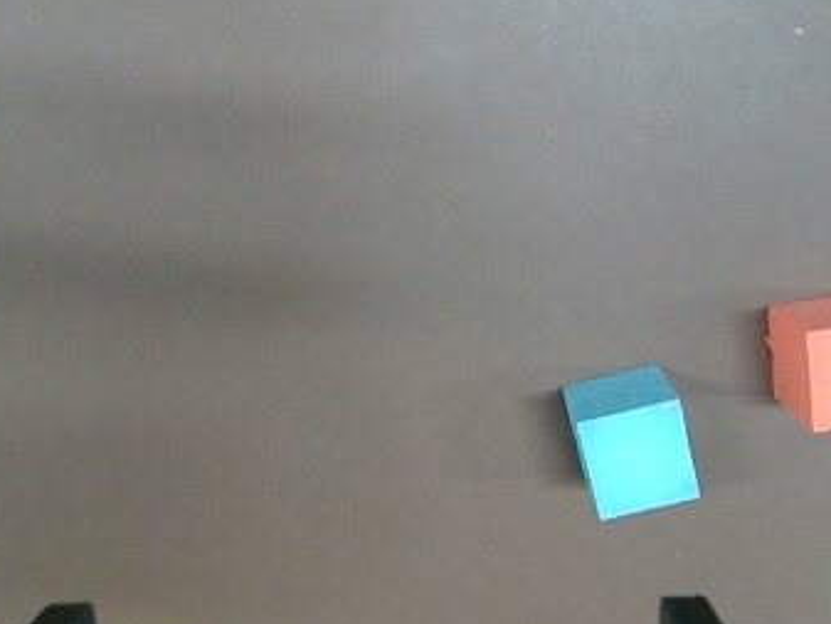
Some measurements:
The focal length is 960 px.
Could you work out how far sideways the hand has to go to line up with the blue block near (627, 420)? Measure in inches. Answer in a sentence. The left/right gap between the gripper fingers and the blue block near (627, 420) measures 4.5 inches to the right.
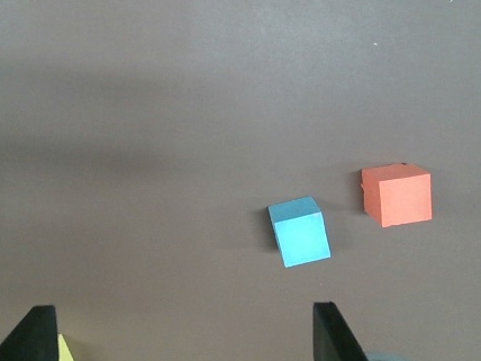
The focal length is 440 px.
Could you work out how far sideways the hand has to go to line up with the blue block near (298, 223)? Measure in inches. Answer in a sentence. The left/right gap between the gripper fingers and the blue block near (298, 223) measures 4.5 inches to the right.
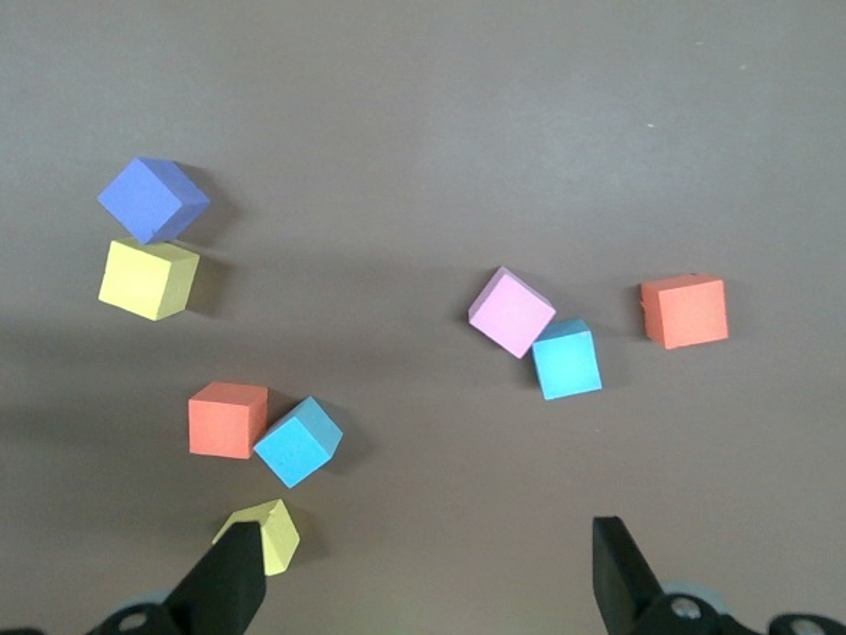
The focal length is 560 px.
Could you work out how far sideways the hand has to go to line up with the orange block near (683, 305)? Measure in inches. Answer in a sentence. The left/right gap between the gripper fingers and the orange block near (683, 305) measures 8.8 inches to the right.
